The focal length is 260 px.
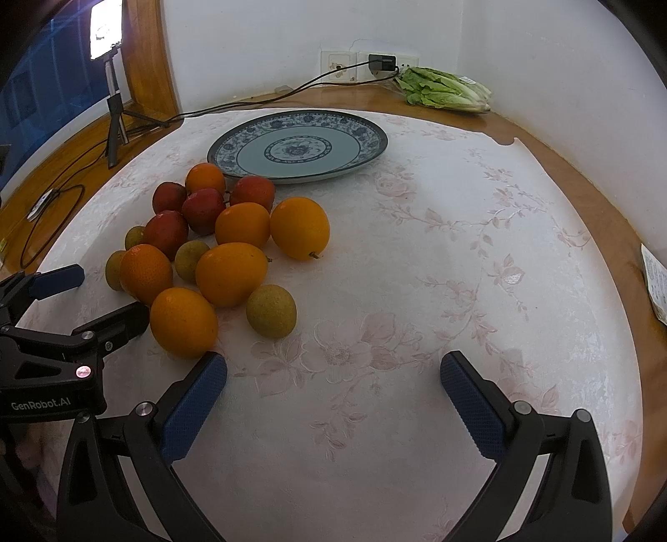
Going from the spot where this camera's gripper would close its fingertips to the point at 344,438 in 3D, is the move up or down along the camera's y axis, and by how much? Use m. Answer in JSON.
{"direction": "down", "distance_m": 0.031}

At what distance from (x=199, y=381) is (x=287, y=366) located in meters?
0.044

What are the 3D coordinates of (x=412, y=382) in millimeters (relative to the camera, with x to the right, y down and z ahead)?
(37, 47, 109)

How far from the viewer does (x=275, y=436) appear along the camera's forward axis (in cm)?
9.5

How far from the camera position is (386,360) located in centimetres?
11.6

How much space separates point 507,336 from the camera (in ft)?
0.391

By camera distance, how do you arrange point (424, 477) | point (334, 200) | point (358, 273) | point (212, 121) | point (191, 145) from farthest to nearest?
point (212, 121) > point (191, 145) > point (334, 200) > point (358, 273) > point (424, 477)

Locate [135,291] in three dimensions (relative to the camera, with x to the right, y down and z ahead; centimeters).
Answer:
(-11.0, 0.6, 11.2)

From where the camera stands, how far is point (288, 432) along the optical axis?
0.314 ft

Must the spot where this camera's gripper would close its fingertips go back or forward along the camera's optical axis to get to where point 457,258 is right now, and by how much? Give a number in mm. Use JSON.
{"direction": "forward", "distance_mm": 23}

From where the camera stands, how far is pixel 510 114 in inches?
17.03

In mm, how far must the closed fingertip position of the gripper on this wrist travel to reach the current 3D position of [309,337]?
17

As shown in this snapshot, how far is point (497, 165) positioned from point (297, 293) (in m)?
0.269

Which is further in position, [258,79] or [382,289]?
[258,79]

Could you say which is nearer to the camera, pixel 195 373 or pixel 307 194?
pixel 195 373

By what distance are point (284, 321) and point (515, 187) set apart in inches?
10.18

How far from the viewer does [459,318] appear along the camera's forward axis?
0.128 metres

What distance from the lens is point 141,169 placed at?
9.63 inches

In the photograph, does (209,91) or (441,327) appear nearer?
(441,327)

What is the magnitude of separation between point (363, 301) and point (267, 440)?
8.5 cm

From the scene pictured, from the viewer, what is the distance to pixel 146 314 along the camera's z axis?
118 mm

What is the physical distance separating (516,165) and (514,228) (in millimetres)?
148

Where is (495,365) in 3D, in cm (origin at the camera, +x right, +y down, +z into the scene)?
(8.5, 4.5, 11.0)

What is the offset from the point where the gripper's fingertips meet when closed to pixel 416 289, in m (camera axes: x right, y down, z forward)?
(0.045, -0.031, 0.010)

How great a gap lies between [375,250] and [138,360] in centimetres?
15.7

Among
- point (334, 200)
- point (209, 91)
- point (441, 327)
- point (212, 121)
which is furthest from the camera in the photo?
point (209, 91)

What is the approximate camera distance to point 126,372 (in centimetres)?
10.3
